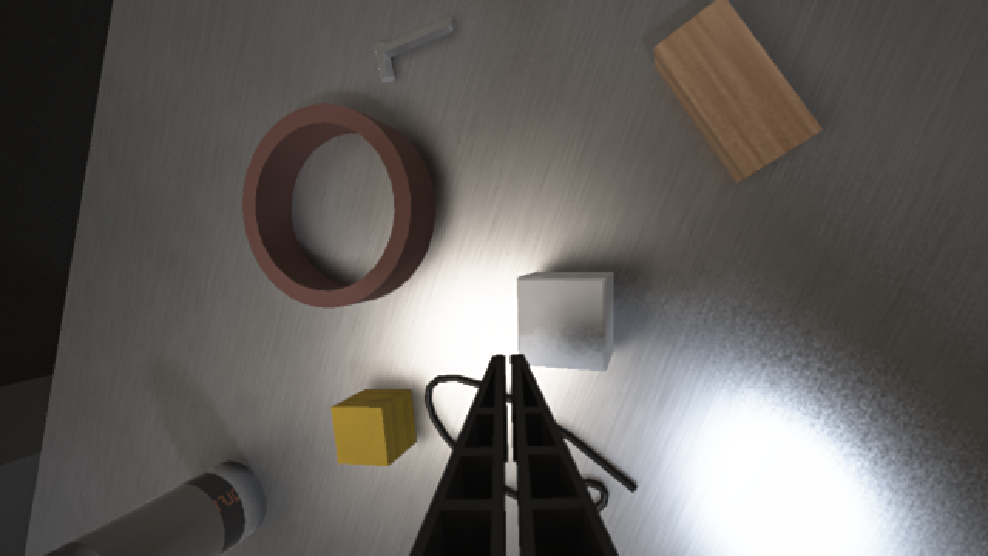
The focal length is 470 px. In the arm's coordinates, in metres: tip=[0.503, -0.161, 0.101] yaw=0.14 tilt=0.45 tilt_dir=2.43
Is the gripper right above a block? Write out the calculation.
Block: at (567, 318)
Going straight down, the gripper lands at: (531, 353)
Gap right in the image ≈ 0.013 m
Gap up in the image ≈ 0.013 m
Image right, in the arm's axes = (cos(yaw), sin(yaw)) = (cos(0.14), sin(0.14)) = (0.990, 0.140)
Image up, in the arm's axes = (-sin(yaw), cos(yaw)) = (-0.140, 0.990)
Move = gap right × image right + gap up × image up = 0.013 × (0.990, 0.140) + 0.013 × (-0.140, 0.990) = (0.011, 0.015) m
New position = tip + move = (0.503, -0.161) + (0.011, 0.015) = (0.514, -0.146) m
Distance to move = √(0.011² + 0.015²) = 0.019 m
Lined up (within 0.02 m)? 0.019 < 0.02, so yes
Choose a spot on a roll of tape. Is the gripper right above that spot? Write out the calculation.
Roll of tape: at (277, 195)
Going straight down, the gripper lands at: (531, 353)
Gap right in the image ≈ -0.138 m
Gap up in the image ≈ 0.068 m
Image right, in the arm's axes = (cos(yaw), sin(yaw)) = (cos(0.14), sin(0.14)) = (0.990, 0.140)
Image up, in the arm's axes = (-sin(yaw), cos(yaw)) = (-0.140, 0.990)
Move = gap right × image right + gap up × image up = -0.138 × (0.990, 0.140) + 0.068 × (-0.140, 0.990) = (-0.146, 0.048) m
New position = tip + move = (0.503, -0.161) + (-0.146, 0.048) = (0.357, -0.113) m
Distance to move = √((-0.146)² + 0.048²) = 0.154 m
Lined up (within 0.02 m)? 0.154 ≥ 0.02, so no
